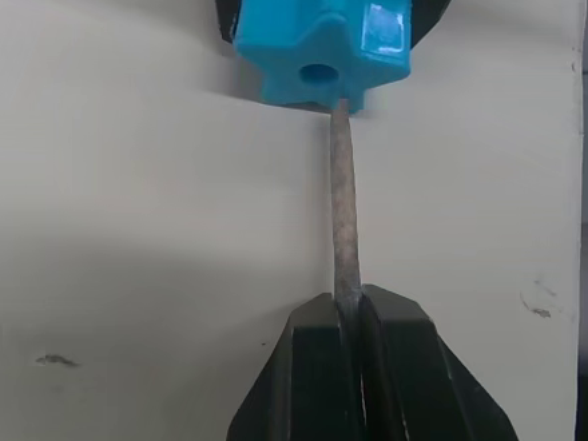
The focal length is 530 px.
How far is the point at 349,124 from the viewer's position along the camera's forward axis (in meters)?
0.115

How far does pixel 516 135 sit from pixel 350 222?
5.2cm

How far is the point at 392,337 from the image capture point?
7.3 centimetres

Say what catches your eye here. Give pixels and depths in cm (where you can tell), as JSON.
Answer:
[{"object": "lace", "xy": [341, 206]}, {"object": "blue block", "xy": [321, 19], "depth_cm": 9.3}]

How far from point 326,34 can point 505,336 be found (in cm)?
7.3

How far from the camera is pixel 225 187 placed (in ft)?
0.360

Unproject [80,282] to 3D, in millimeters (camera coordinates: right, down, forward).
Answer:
(-41, 12, 100)

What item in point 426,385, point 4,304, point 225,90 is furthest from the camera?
point 225,90

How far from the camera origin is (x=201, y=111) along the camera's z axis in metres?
0.114

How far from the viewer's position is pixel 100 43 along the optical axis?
0.116 meters

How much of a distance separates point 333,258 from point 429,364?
4.3cm

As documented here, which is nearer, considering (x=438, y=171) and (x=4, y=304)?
(x=4, y=304)

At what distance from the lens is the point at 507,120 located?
0.129m

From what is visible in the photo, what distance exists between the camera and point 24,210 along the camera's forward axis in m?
0.102

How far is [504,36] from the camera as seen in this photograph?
0.137m

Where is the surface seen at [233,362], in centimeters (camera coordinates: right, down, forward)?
(-1.2, 2.7, 9.9)

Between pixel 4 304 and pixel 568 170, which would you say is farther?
pixel 568 170

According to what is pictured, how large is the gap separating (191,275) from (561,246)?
0.085 meters
